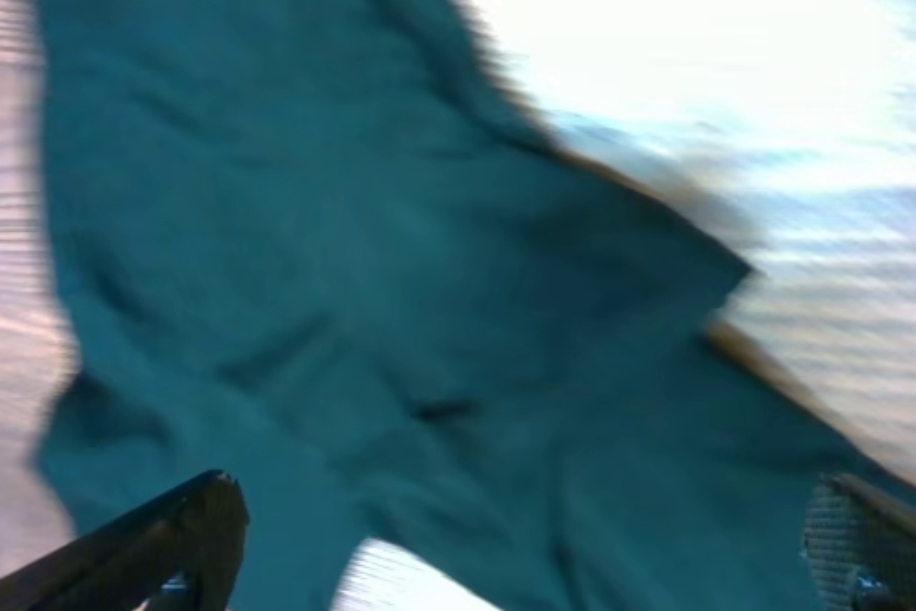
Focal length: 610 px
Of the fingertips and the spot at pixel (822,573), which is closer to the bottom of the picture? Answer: The spot at pixel (822,573) is closer to the bottom edge than the fingertips.
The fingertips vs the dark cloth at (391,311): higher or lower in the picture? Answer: The fingertips are lower in the picture.
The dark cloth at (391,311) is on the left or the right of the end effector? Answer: Going by the photo, left.
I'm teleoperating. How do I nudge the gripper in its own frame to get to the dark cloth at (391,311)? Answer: Move the gripper 0.057 m to the left, 0.045 m down and 0.154 m forward.
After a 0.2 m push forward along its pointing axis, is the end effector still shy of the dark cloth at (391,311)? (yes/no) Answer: No.
